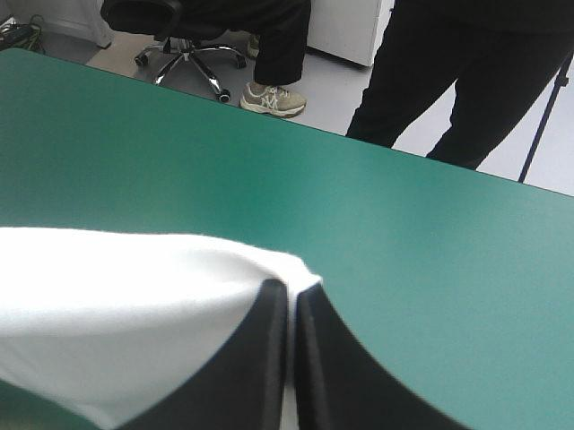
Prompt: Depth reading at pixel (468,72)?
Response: 944 mm

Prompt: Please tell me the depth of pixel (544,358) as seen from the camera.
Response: 504 mm

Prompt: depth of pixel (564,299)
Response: 547 mm

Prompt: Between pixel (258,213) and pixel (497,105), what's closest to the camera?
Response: pixel (258,213)

